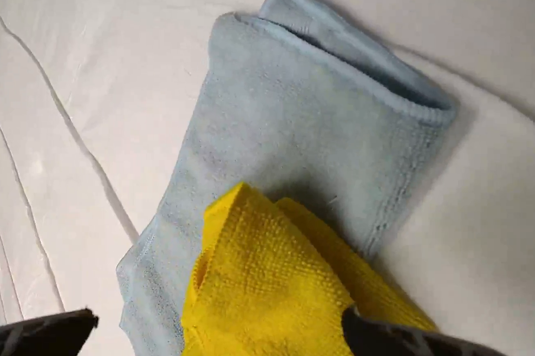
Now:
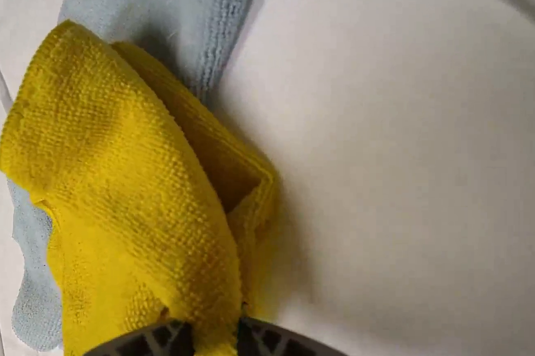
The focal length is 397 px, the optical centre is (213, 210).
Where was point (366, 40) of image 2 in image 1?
out of view
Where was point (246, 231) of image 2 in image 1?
out of view
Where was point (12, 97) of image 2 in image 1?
[117, 194]
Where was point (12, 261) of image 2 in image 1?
[113, 345]
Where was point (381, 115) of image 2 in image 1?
out of view
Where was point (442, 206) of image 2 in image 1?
out of view
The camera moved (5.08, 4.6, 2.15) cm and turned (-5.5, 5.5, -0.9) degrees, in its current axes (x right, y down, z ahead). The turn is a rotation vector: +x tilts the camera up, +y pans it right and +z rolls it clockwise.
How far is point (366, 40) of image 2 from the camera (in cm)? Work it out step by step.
Match in image 1: out of view, so can't triangulate
Estimated depth ≈ 10.0 cm
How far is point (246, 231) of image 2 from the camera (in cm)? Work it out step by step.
Match in image 1: out of view, so can't triangulate
Estimated depth ≈ 12.4 cm
